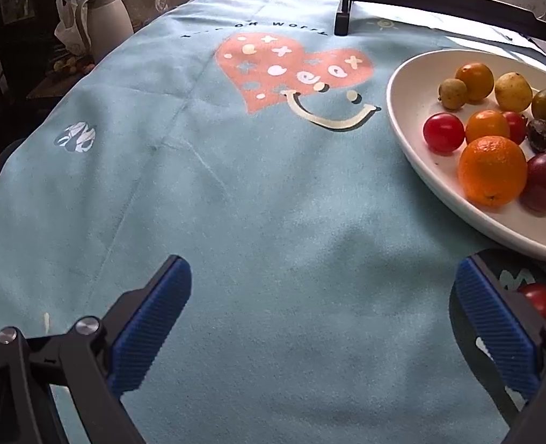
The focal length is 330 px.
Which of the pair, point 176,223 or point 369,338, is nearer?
point 369,338

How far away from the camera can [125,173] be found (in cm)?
21.0

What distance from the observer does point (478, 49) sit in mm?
309

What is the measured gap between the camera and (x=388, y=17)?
374 mm

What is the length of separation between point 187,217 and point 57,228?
97 mm

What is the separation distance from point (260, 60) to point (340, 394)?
28.0 centimetres

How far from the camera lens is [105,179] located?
208 mm

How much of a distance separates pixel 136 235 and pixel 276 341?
100mm

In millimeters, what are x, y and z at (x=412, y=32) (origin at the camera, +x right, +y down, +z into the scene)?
(171, -233, 334)

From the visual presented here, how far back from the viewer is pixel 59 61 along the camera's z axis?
2.902 feet

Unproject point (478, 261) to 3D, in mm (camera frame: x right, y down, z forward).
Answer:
(68, 16, 96)

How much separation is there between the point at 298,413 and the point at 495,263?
0.133 metres

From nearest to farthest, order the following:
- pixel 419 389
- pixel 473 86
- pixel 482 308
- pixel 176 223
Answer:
1. pixel 482 308
2. pixel 419 389
3. pixel 176 223
4. pixel 473 86

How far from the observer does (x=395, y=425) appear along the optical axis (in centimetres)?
12.3

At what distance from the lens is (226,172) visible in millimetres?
211

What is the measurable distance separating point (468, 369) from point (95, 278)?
20.5cm

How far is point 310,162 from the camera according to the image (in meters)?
0.215

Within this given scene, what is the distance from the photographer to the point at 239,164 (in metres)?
0.215

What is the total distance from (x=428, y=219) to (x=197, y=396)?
0.160 m

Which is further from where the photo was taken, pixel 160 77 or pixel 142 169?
pixel 160 77

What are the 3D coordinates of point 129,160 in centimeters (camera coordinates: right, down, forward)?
(-10.3, -3.9, 21.6)

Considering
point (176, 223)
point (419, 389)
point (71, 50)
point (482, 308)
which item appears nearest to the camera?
point (482, 308)

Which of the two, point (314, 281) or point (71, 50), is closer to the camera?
point (314, 281)
